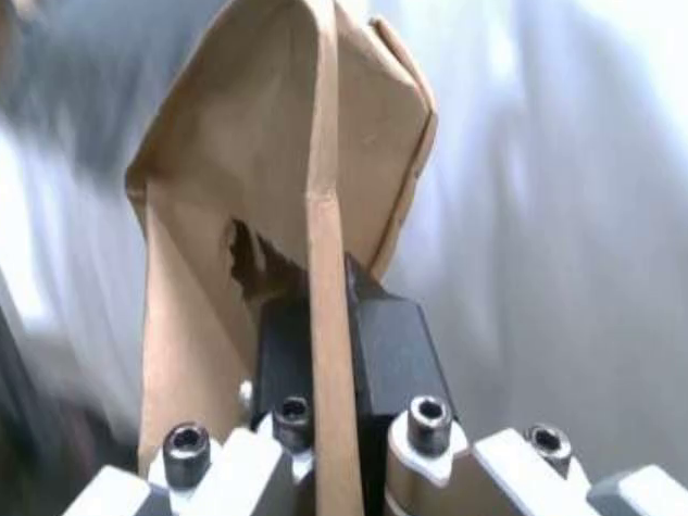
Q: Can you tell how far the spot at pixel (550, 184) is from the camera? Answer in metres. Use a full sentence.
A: In camera coordinates, the spot at pixel (550, 184) has a depth of 0.198 metres.
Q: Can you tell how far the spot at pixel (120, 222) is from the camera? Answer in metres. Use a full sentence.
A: In camera coordinates, the spot at pixel (120, 222) has a depth of 0.367 metres.
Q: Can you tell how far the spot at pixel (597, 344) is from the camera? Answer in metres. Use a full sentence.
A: In camera coordinates, the spot at pixel (597, 344) has a depth of 0.185 metres.
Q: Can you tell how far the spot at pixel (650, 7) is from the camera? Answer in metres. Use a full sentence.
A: In camera coordinates, the spot at pixel (650, 7) has a depth of 0.182 metres.
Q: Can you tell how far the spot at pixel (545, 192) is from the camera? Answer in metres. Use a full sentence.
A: In camera coordinates, the spot at pixel (545, 192) has a depth of 0.199 metres.
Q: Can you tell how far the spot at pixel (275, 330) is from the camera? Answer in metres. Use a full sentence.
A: In camera coordinates, the spot at pixel (275, 330) has a depth of 0.119 metres.
